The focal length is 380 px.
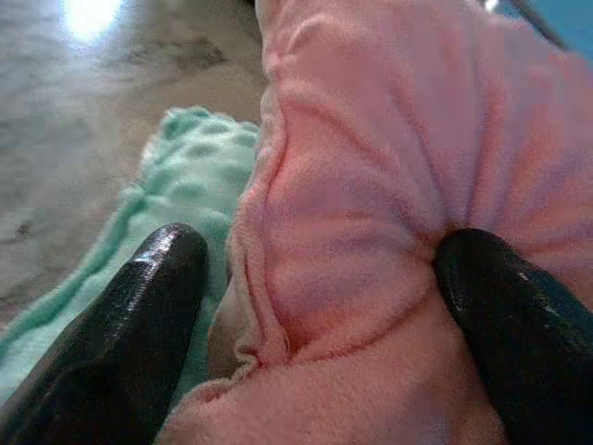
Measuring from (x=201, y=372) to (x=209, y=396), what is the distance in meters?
0.015

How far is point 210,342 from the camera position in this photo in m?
0.082

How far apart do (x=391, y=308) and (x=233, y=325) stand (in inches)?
1.28

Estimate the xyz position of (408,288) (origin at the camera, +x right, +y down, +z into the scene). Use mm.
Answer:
(23, 14, 84)

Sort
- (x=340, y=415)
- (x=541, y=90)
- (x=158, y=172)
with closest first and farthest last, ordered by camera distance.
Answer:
1. (x=340, y=415)
2. (x=541, y=90)
3. (x=158, y=172)

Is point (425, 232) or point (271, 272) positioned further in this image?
point (425, 232)

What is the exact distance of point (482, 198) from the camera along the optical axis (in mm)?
104

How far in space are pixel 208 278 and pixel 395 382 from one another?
52 mm

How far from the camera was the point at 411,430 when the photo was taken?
0.065 metres

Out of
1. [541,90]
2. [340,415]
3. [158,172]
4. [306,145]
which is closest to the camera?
[340,415]

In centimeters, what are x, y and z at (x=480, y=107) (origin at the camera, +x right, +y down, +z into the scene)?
(5.0, -3.3, 10.6)

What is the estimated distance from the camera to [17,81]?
56.0 centimetres

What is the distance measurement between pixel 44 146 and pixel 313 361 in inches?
23.10

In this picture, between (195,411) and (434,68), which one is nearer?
(195,411)

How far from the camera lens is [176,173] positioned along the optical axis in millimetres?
149

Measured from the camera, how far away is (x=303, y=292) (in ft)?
0.250

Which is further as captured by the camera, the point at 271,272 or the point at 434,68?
the point at 434,68

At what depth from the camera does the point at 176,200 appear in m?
0.137

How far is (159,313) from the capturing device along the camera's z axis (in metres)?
0.069

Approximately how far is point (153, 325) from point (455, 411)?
5.9cm

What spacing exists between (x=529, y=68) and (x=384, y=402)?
104mm

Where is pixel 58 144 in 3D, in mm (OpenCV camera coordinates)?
(-346, -113, 532)

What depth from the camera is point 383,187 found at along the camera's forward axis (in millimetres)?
92
